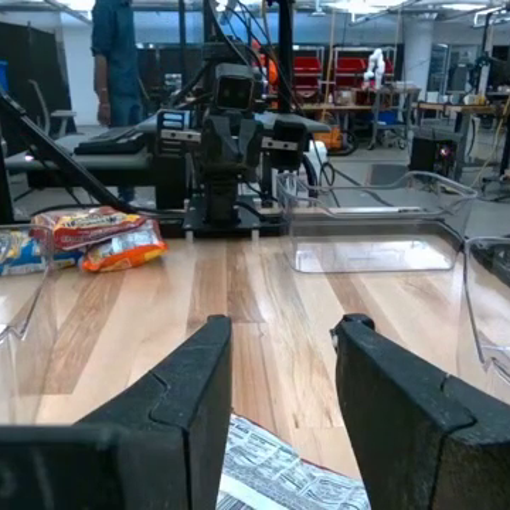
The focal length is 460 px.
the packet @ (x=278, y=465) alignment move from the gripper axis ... right 17 millimeters, then down 178 millimeters
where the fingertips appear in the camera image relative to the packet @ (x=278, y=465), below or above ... above
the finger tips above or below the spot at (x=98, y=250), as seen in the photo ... below
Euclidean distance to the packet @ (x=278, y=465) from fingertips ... 226 millimeters
